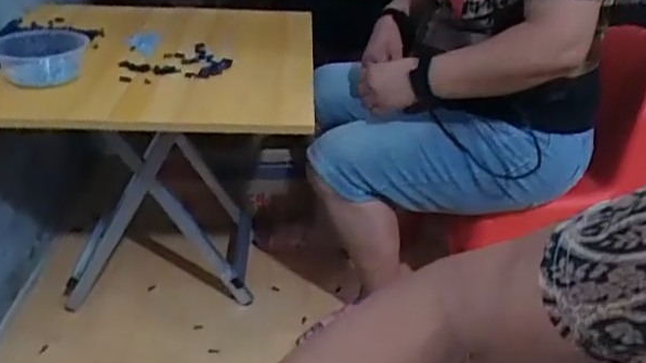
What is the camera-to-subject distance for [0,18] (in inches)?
49.63

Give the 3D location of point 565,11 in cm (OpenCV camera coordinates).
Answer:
(32.5, -22.8, 83.7)

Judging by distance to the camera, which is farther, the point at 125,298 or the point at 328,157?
the point at 125,298

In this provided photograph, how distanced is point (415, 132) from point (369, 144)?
3.14 inches

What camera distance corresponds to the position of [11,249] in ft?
4.17

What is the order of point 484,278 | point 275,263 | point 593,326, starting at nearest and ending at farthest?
1. point 593,326
2. point 484,278
3. point 275,263

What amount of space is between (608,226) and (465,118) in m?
0.78

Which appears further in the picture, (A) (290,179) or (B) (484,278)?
(A) (290,179)

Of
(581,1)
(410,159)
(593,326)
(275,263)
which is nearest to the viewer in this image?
(593,326)

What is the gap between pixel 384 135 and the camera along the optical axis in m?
1.06

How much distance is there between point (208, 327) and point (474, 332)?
104.1cm

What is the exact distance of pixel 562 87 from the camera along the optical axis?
1.04 meters

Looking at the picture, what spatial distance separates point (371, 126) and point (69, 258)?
29.55 inches

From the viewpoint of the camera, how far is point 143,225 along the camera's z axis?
153.6 centimetres

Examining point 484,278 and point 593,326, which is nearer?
point 593,326

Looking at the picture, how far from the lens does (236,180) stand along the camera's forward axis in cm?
151.9

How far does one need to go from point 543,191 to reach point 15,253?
1.02 m

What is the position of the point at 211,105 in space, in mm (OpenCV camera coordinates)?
(-212, -144, 1202)

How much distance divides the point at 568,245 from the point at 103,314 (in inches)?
46.37

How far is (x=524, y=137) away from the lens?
3.307 feet

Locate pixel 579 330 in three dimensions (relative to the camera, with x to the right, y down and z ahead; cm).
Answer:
(12.0, 7.0, 29.4)

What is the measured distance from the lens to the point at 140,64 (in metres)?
1.16

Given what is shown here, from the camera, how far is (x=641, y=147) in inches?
46.35
